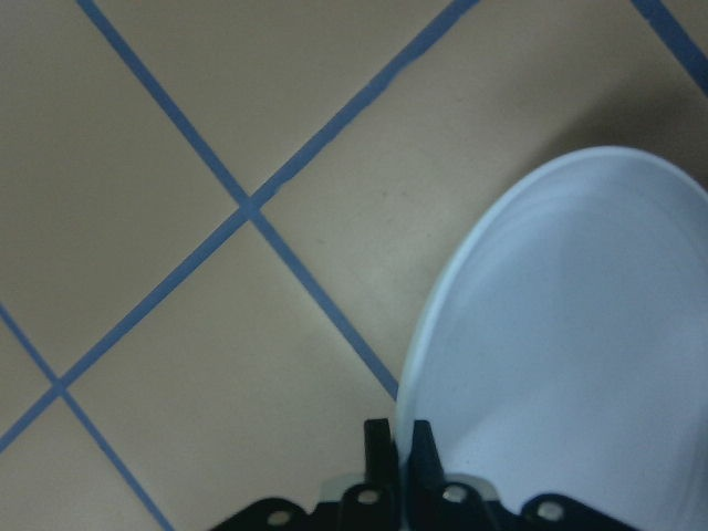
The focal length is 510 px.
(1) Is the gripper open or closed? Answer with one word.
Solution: Closed
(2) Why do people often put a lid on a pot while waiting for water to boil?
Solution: A lid keeps the heat in, so the water boils sooner.
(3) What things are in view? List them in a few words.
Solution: Pale round dish, gripper, tan surface with blue lines
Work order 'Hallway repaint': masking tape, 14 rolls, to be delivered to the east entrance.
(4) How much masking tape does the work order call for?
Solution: The work order calls for 14 rolls of masking tape.
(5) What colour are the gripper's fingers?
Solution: The gripper's fingers are black.
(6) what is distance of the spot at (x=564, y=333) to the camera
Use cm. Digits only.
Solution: 20.2
